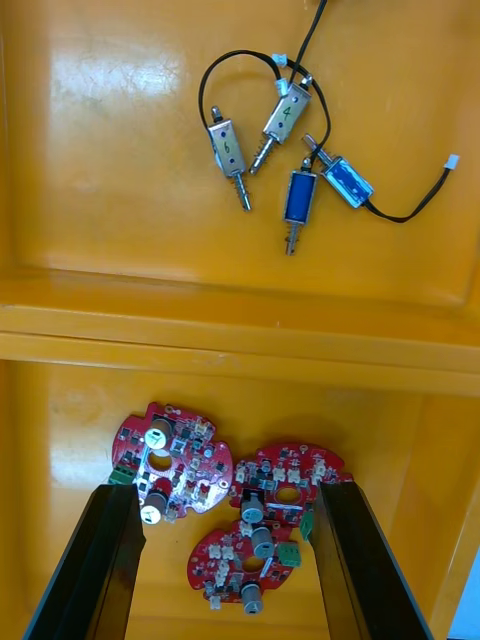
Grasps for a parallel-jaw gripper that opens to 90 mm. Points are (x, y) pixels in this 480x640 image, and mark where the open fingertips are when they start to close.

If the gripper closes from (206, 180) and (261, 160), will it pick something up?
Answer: Yes

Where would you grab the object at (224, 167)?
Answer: [[205, 180], [262, 157]]

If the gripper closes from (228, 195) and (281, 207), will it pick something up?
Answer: No

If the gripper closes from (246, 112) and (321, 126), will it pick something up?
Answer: Yes

